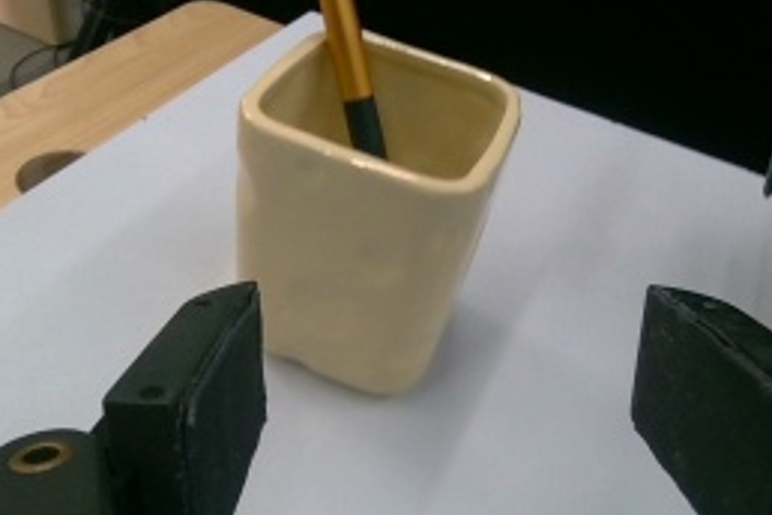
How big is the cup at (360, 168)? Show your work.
Actual size ~ 12.7 cm
Endpoints: (295, 357), (403, 46)
Apparent size = sqrt((403 - 295)**2 + (357 - 46)**2) = 329 px
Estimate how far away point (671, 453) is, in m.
0.094
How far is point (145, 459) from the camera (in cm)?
7.2
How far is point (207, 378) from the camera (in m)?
0.078
